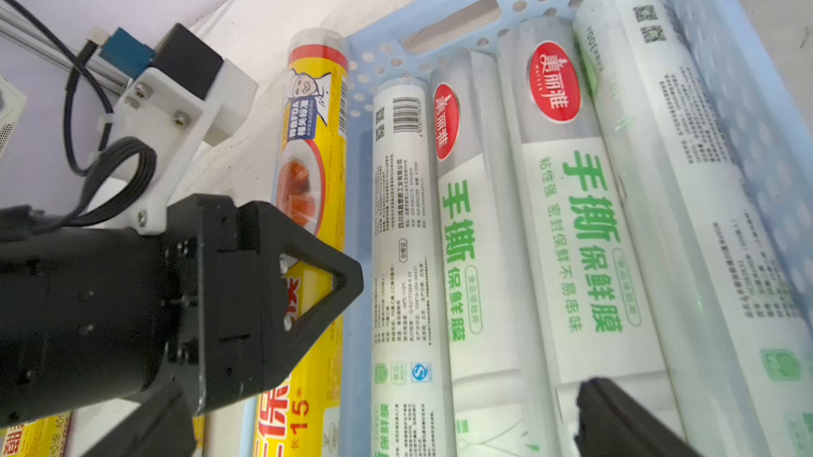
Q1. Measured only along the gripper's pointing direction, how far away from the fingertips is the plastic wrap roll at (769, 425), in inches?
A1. About 1.0 in.

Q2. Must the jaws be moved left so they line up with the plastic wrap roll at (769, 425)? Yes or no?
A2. No

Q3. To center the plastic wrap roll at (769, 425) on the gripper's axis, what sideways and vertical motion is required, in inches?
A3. 5.1 in to the right, then 1.8 in down.

